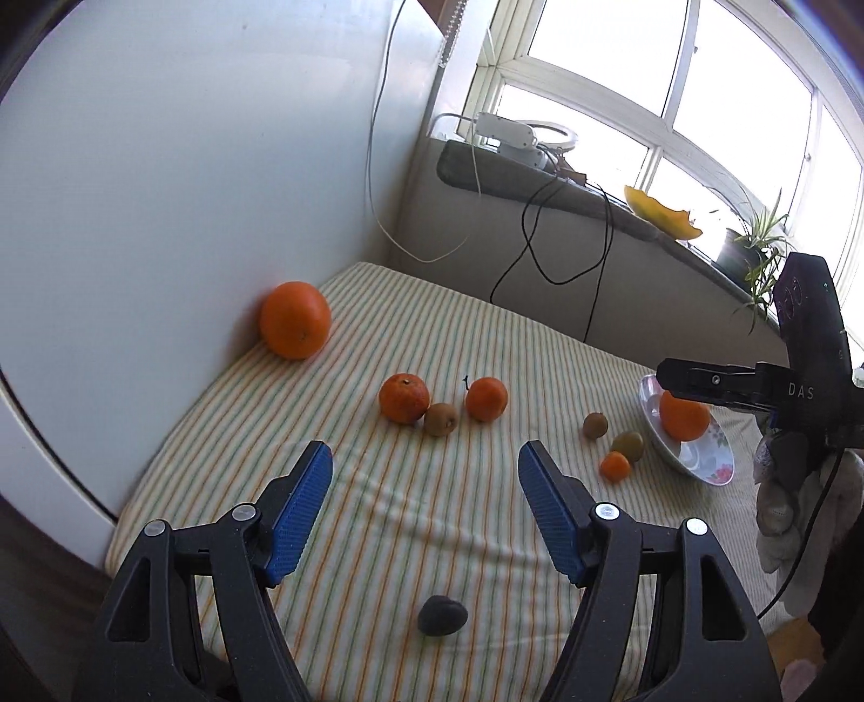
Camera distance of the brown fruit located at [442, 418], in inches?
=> 9.4 in
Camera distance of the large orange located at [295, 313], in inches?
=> 9.8 in
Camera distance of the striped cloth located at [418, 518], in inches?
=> 7.5 in
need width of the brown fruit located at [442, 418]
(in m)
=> 0.025 m
